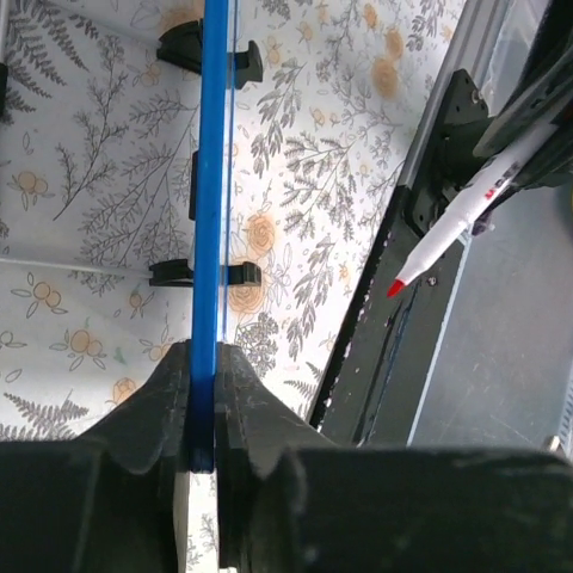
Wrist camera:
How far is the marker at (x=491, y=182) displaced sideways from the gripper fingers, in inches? To line the gripper up with the marker at (x=491, y=182), it needs to move 3.7 inches to the right.
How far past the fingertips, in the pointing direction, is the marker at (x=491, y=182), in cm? The along-axis distance from the fingertips to the marker at (x=491, y=182) works out to 5.7 centimeters.
